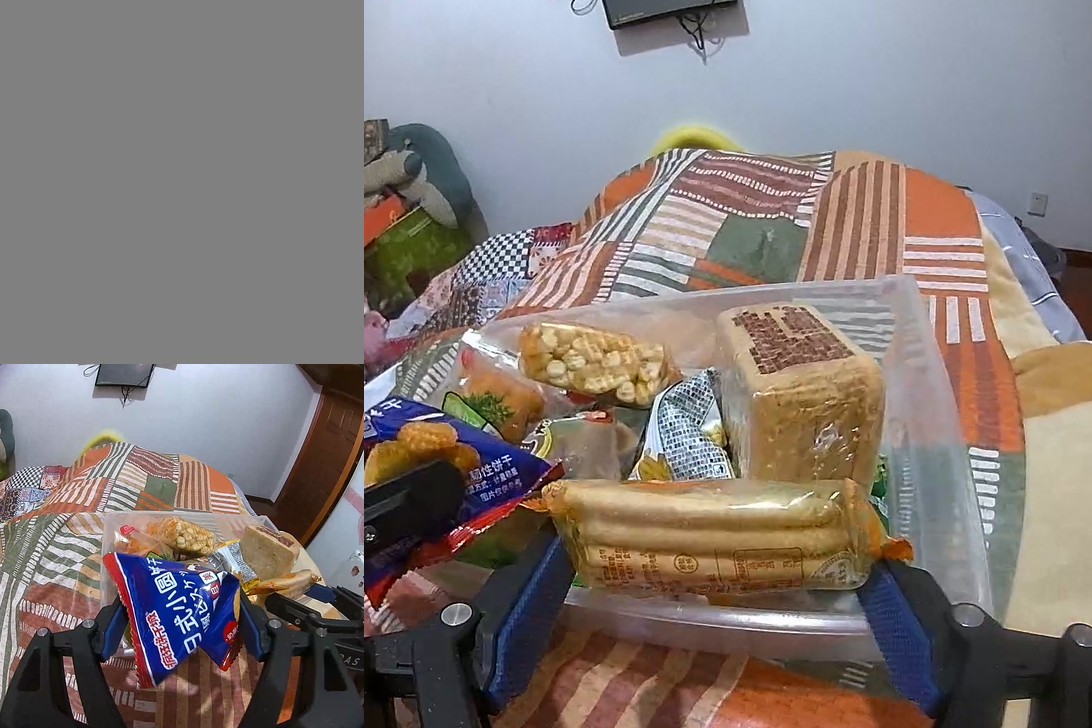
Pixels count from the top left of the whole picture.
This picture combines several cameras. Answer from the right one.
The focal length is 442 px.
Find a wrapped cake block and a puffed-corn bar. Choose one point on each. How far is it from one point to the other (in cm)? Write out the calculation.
Wrapped cake block: pixel (806, 400), depth ≈ 11.0 cm
Puffed-corn bar: pixel (596, 365), depth ≈ 20.2 cm
Gap across the image ≈ 8.0 cm
Depth gap = 20.2 - 11.0 = 9.2 cm
Straight-line distance = √(gap across the image² + depth gap²) = √(8.0² + 9.2²) = 12.2 cm
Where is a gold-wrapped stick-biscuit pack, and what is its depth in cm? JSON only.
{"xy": [713, 536], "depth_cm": 10.0}
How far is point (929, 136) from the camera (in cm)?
109.5
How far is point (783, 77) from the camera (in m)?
1.04
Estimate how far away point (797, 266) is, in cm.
49.5
